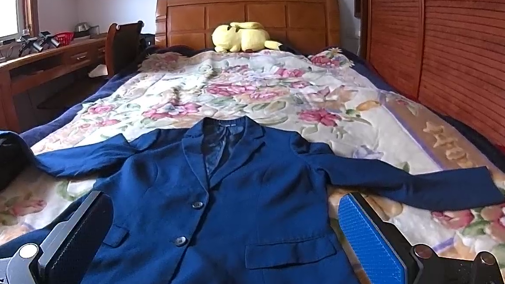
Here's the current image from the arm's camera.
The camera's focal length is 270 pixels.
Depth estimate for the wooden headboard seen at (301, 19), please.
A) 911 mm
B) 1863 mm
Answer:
B
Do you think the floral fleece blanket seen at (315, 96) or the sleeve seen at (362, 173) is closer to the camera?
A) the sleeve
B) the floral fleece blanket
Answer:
A
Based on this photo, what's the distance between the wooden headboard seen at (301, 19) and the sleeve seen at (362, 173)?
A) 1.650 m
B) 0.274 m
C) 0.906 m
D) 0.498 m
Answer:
A
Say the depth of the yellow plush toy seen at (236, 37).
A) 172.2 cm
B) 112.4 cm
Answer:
A
